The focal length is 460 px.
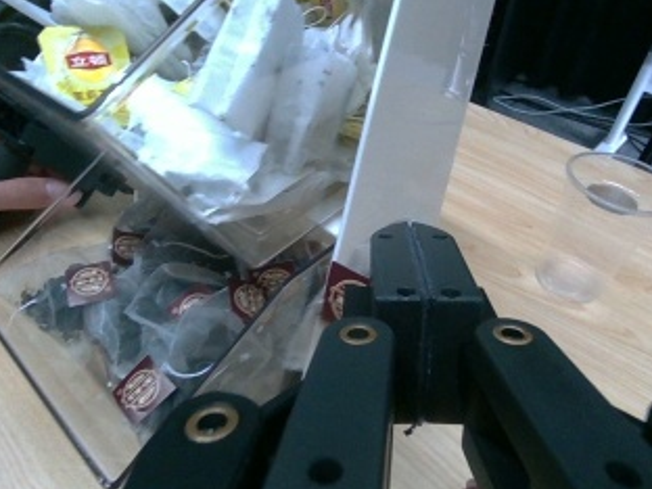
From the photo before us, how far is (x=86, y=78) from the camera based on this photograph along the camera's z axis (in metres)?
0.18

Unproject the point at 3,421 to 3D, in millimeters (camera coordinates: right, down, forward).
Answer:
(-168, 93, 252)

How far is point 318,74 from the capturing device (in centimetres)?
13.5

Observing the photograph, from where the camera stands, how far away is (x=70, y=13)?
17.3cm

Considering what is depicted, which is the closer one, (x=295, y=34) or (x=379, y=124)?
(x=295, y=34)

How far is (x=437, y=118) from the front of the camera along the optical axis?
192 mm

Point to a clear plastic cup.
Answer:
(607, 220)

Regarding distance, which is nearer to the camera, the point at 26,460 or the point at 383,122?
the point at 383,122

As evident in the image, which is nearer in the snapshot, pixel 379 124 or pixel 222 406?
pixel 222 406

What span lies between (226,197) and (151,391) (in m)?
0.10

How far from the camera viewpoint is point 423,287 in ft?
0.28

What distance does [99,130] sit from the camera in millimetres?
145

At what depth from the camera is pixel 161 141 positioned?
0.14m

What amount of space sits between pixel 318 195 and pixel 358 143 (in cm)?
2.5

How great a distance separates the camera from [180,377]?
0.18 metres

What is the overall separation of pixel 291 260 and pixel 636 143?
1.97 m

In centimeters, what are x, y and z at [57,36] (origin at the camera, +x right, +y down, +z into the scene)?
(-9.7, -7.6, 17.3)

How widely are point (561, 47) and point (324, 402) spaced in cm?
232.4
